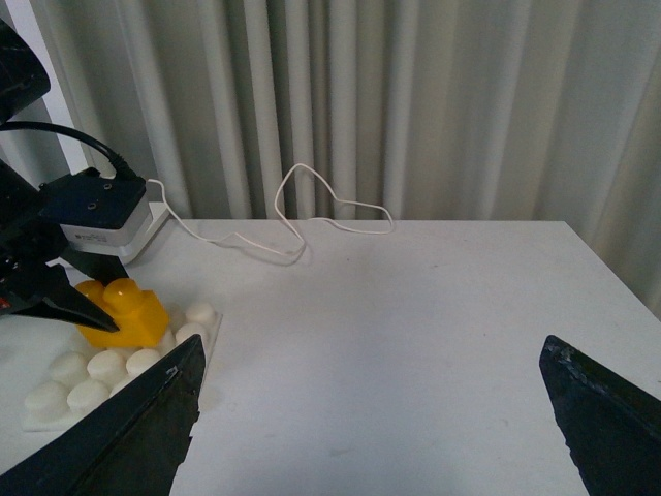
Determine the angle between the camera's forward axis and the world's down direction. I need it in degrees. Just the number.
59
